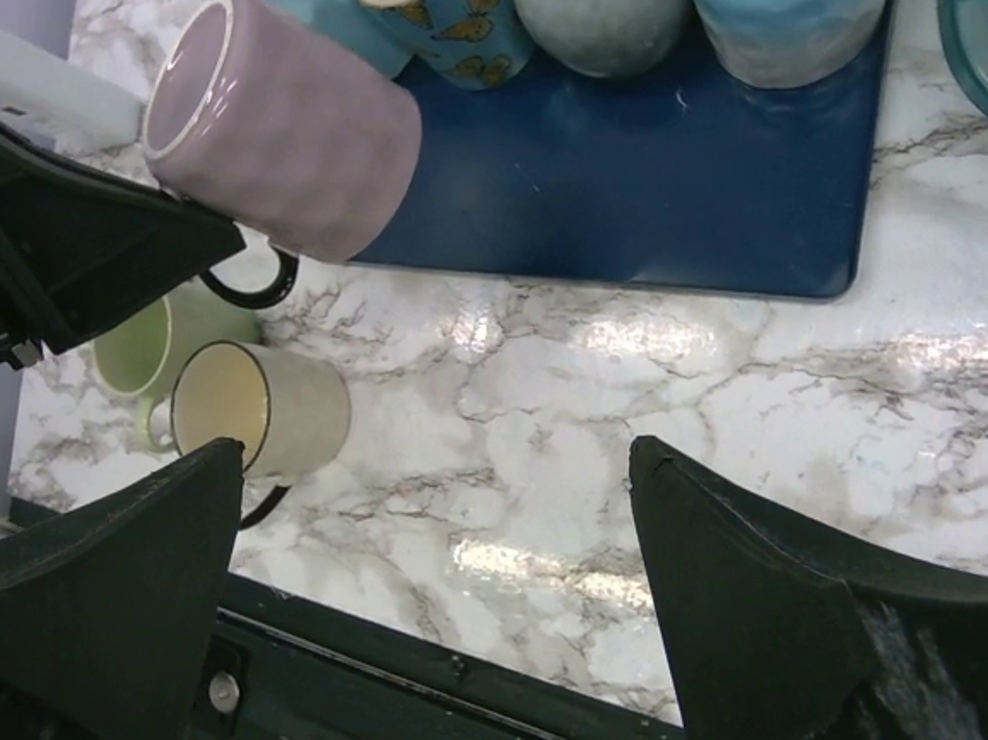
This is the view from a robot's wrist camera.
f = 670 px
How far must I translate sideways so my jaws align with the handle at <146, 404> (cm)? A rough figure will do. Format: JSON Positive means left. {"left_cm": 21}
How far is the blue mug at <443, 2> from where the picture was taken (cm)? A rough figure will do. Format: JSON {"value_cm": 35}
From the tips of the fingers, how far forward along the approach axis is the handle at <146, 404> (cm)? A rough figure will do. Format: JSON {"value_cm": 20}
